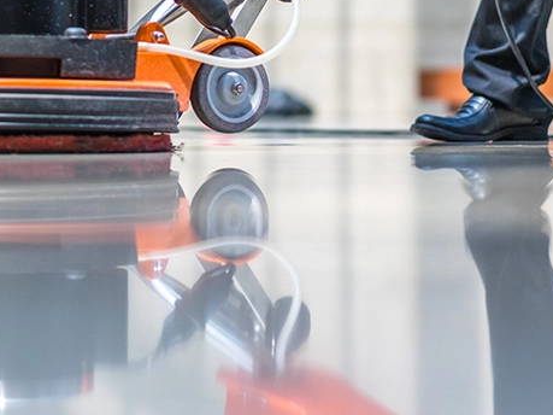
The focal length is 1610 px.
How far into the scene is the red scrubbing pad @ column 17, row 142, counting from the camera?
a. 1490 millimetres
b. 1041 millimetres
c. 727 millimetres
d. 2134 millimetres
d. 2134 millimetres

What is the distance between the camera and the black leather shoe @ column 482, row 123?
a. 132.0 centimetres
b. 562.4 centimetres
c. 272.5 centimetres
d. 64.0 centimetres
c. 272.5 centimetres

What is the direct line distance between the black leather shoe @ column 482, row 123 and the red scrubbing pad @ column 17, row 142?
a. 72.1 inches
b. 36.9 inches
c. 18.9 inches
b. 36.9 inches

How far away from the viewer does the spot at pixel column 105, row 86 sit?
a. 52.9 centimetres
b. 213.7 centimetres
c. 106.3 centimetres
b. 213.7 centimetres

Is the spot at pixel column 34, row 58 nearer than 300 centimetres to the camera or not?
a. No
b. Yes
b. Yes

